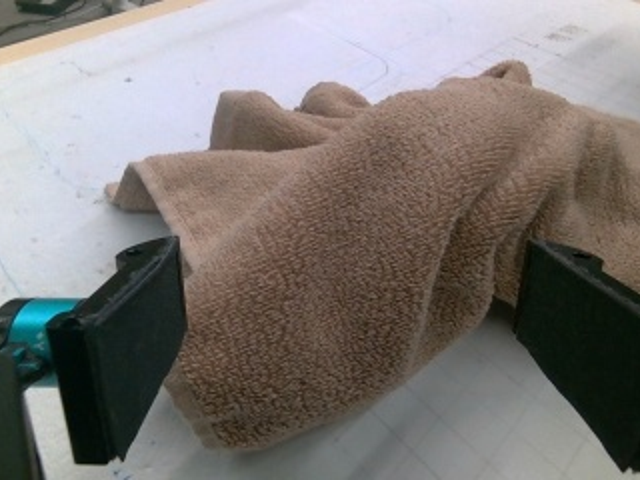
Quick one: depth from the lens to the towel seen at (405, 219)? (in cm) 15 cm
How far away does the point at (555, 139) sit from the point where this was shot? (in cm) 17 cm
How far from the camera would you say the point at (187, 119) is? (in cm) 32 cm
